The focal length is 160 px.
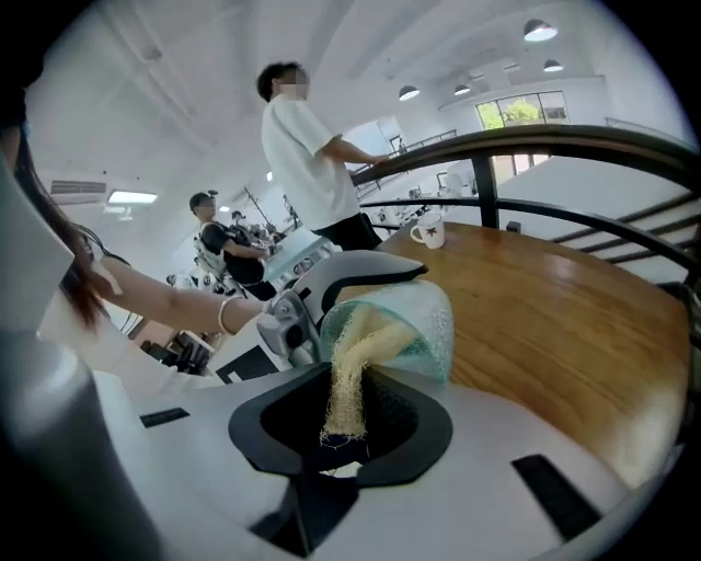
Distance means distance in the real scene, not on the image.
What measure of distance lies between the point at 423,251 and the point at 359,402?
1.712 feet

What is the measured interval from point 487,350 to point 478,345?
1.9 centimetres

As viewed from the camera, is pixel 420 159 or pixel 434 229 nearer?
pixel 434 229

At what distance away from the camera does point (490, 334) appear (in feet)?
0.784

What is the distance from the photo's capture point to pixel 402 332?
3.99 inches

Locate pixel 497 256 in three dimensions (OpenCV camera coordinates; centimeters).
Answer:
(39.4, -6.3, 34.1)

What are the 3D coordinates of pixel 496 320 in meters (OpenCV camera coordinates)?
(0.287, 0.076, 0.248)

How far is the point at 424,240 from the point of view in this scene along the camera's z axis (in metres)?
0.498

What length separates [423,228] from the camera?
0.463 m

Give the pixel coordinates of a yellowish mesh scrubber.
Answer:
(349, 366)

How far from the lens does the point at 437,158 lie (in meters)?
0.468

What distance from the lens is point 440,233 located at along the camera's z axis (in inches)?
17.95

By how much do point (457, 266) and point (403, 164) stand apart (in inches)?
20.11

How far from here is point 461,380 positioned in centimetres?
21.4

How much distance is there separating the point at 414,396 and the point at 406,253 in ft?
1.778

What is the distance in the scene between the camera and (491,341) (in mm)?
230

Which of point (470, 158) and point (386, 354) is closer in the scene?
point (386, 354)

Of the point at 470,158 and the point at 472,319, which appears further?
the point at 470,158
